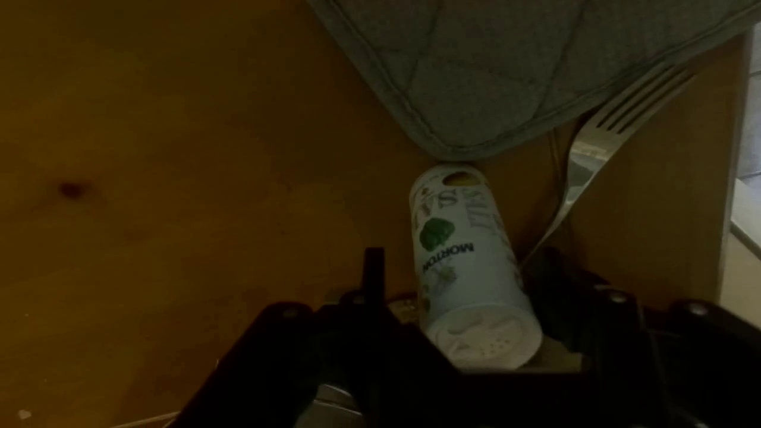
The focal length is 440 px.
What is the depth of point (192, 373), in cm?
31.3
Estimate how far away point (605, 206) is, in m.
0.232
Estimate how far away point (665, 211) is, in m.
0.235
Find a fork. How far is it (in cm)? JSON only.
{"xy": [585, 159], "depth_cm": 21.2}
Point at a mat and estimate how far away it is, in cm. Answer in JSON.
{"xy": [499, 76], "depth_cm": 18.5}
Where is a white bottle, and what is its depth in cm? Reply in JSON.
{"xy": [466, 268], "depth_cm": 15.4}
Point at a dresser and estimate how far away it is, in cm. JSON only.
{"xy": [196, 178], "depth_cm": 21.6}
